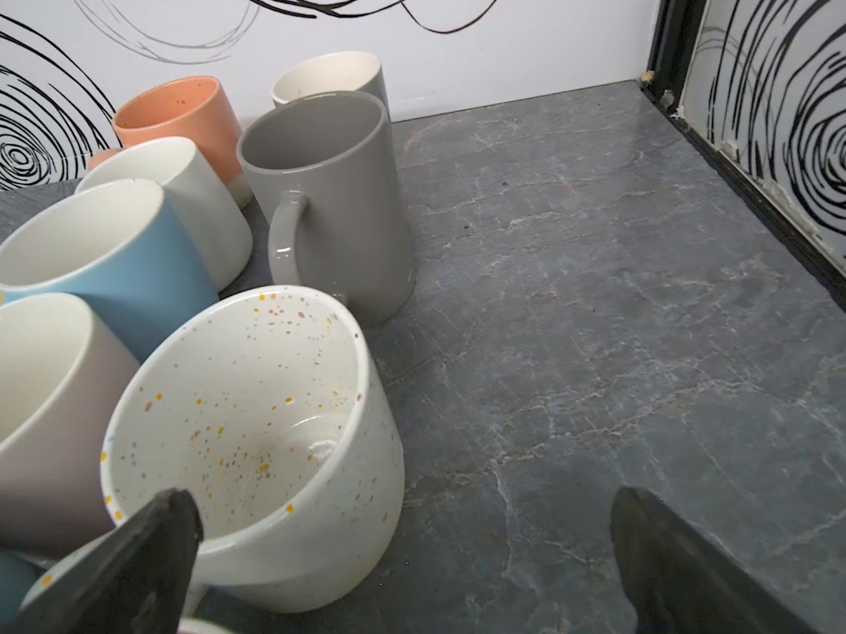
[request] Estimate the sideways and vertical offset of the tall grey mug near <335, 200> from the gripper's line of sight. Answer in cm. No need to be exact.
[reply] Left: 3 centimeters; up: 2 centimeters.
[request] Is the speckled mug near <261, 435> leftwards compared to the claw? Write 1 for yes and 0 for no.
[reply] 1
[request] How much approach distance remains between the fingertips and the speckled mug near <261, 435> in cm? No need to be exact.
[reply] 10 centimeters.
